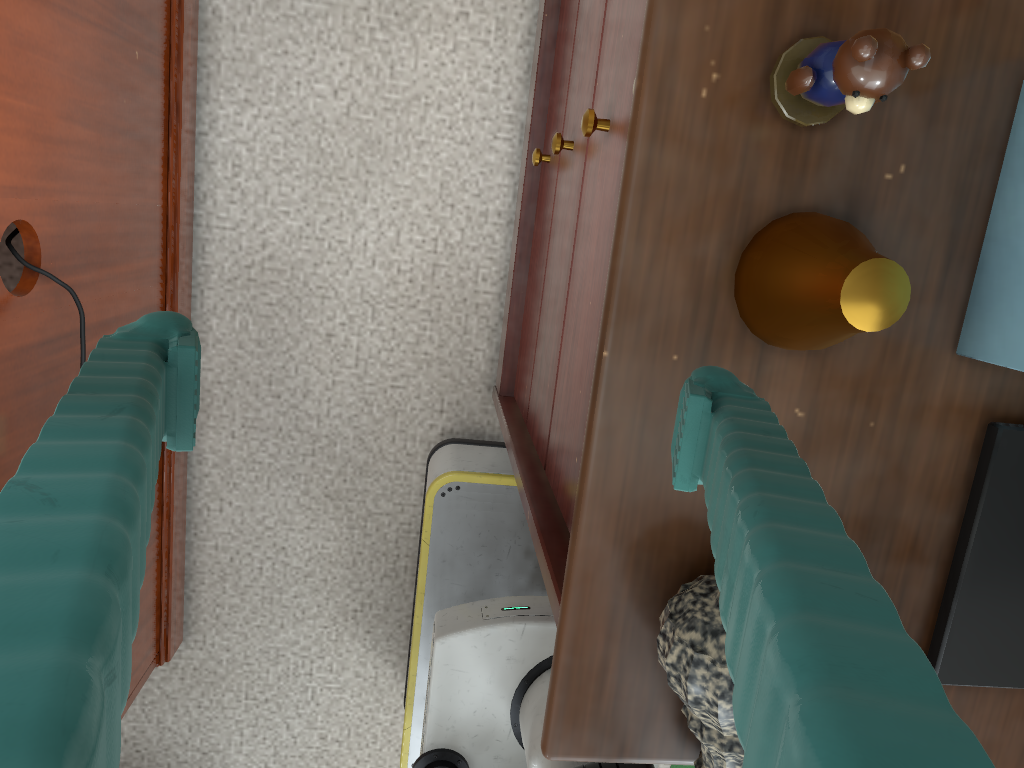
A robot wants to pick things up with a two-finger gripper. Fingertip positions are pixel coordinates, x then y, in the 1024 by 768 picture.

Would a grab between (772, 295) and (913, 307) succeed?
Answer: Yes

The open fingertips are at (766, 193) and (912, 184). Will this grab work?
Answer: No

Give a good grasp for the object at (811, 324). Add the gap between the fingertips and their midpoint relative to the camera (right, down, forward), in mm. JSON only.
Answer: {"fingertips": [[835, 360], [855, 216]], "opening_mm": 82, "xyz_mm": [191, -54, 417]}

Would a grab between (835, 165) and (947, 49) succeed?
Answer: No

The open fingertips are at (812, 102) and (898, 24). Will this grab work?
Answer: Yes

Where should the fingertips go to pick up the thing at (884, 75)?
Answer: [[847, 13], [872, 130]]

